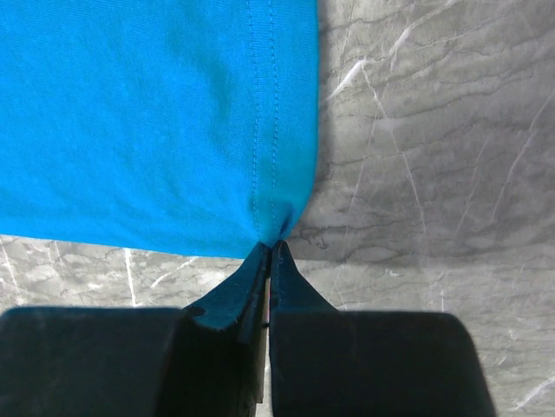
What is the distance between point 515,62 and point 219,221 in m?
0.117

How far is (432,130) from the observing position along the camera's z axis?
11.1 centimetres

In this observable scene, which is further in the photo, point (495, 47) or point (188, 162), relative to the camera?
point (188, 162)

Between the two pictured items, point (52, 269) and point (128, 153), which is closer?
point (128, 153)

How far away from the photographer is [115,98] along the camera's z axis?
125mm

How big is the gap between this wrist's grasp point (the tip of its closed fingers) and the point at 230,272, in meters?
0.029

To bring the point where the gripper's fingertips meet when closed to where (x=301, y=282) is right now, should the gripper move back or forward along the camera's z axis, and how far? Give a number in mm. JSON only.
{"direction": "back", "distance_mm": 53}

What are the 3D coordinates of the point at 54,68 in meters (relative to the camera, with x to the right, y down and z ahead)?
(-0.084, -0.051, 0.123)

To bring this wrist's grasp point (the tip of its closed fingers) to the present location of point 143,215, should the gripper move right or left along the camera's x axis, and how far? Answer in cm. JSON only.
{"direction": "left", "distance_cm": 5.8}

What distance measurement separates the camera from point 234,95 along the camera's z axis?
0.116 metres

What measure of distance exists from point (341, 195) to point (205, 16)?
0.076 meters

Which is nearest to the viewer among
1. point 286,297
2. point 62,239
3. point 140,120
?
point 286,297

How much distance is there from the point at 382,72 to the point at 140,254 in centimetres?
13.8

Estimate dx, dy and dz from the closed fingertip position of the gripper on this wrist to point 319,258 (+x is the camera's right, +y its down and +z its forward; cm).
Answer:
(2.1, 0.4, 0.0)

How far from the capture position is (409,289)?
0.490 ft

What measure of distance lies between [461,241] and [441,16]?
80 mm

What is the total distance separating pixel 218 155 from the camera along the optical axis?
0.129 m

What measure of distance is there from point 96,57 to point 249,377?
116mm

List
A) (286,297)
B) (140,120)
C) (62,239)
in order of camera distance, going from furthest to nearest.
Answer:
(62,239) → (140,120) → (286,297)

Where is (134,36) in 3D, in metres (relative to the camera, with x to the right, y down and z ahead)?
(-0.049, -0.056, 0.111)

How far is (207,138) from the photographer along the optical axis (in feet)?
0.415

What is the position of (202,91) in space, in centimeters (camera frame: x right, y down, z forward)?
(-2.8, -4.0, 11.7)

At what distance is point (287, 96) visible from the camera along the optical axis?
11.3 centimetres

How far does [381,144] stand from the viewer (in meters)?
0.117

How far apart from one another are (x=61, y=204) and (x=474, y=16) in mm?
180

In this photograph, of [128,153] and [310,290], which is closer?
[310,290]

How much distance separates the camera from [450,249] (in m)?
0.134
